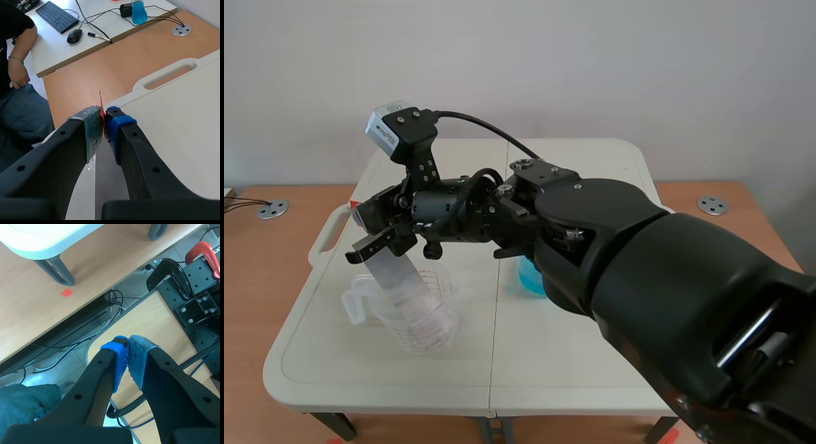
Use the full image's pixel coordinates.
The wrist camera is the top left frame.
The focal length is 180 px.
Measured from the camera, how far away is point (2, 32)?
31.84 inches

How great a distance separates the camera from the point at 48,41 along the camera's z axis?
2.959 ft

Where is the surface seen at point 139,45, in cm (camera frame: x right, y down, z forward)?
(11.9, -26.6, 72.6)

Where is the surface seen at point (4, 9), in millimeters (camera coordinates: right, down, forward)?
(-459, -438, 799)

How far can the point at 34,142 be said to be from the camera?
3.403 feet

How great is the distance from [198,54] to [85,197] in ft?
1.967

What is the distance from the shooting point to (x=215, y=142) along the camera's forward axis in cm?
22.9

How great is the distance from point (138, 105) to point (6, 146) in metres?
0.878

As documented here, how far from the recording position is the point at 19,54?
850 mm

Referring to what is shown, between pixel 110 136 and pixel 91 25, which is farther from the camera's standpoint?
pixel 91 25

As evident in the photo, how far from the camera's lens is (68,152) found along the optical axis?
0.088m

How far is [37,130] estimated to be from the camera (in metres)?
0.952

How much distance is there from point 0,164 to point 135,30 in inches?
35.46

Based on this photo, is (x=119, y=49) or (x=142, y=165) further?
(x=119, y=49)

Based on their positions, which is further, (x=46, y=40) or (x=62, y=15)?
(x=62, y=15)

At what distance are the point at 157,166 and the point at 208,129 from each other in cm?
21.2

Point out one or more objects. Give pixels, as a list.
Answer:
- thin orange handle (101,107)

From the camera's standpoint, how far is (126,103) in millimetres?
295
